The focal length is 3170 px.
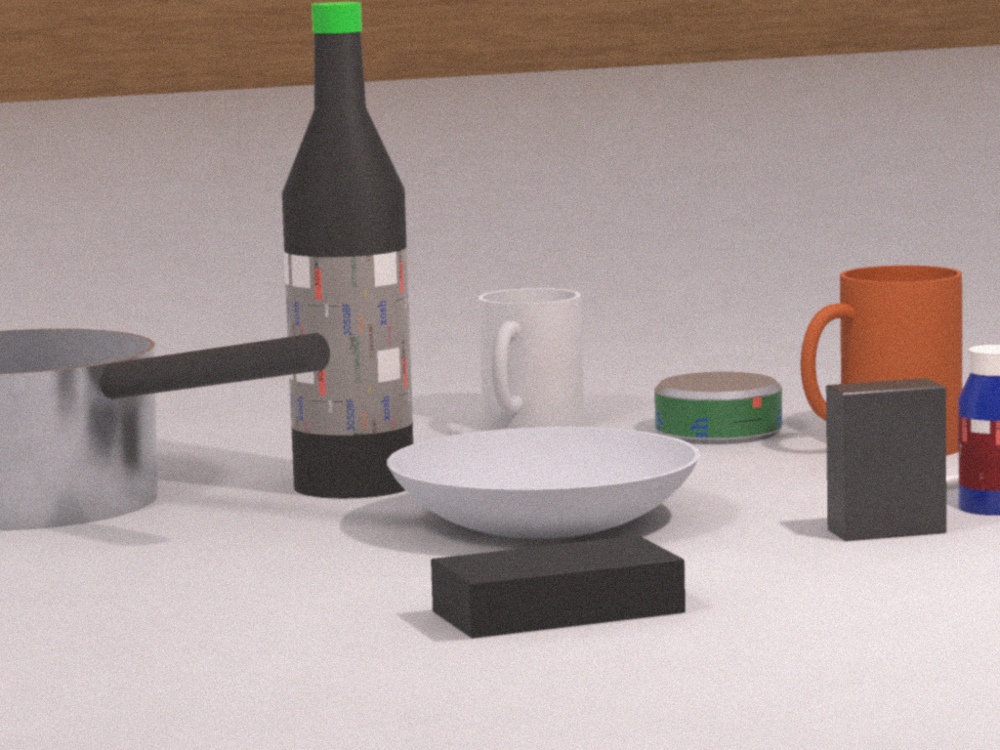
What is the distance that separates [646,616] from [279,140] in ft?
8.55

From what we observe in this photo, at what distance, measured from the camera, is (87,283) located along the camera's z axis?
2.91m

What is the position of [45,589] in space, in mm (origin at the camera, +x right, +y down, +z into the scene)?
(-250, 118, 1738)

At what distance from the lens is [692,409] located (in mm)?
2080

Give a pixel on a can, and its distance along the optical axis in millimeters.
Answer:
[719, 407], 2075 millimeters

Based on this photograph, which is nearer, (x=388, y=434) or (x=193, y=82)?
(x=388, y=434)

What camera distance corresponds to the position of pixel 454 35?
511.7 cm

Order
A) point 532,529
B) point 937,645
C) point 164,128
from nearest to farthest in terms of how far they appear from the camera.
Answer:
point 937,645
point 532,529
point 164,128

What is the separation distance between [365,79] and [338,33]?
3167mm

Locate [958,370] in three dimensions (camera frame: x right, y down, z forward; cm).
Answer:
(29.4, -0.3, 202.7)

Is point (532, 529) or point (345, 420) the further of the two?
point (345, 420)

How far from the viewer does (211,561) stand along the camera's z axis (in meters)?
1.79

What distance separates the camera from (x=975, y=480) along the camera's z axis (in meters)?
1.85

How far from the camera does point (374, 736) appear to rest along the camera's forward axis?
1.44 meters

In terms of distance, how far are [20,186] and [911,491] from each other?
210.5cm

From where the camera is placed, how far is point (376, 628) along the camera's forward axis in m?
1.63

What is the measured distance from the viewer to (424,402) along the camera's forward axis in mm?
2263

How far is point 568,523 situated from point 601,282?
1039mm
